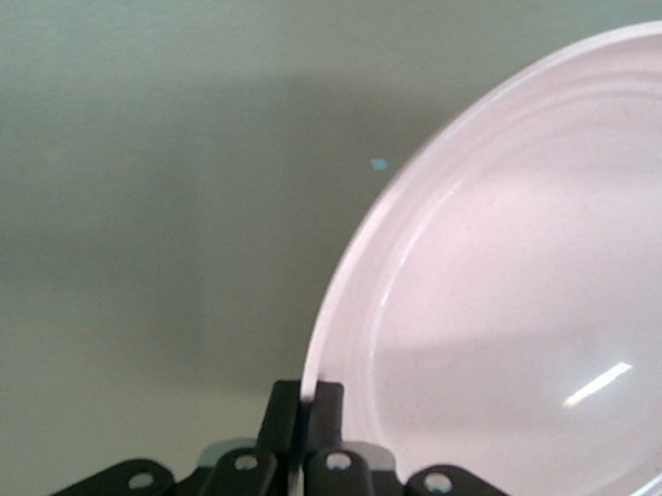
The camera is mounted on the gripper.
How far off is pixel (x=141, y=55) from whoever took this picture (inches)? 13.7
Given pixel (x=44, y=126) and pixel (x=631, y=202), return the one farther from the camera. pixel (x=44, y=126)
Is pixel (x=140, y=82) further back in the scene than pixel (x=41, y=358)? No.
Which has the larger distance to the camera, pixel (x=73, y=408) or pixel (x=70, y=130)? pixel (x=73, y=408)
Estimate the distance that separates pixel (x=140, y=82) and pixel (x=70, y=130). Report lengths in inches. 2.1
